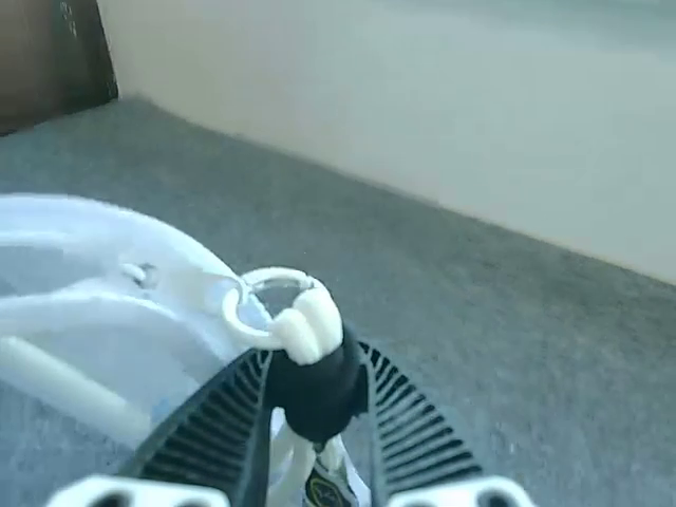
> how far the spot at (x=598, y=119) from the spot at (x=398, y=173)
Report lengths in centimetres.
20.6 cm.
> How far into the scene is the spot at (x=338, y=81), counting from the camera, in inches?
20.4 in.
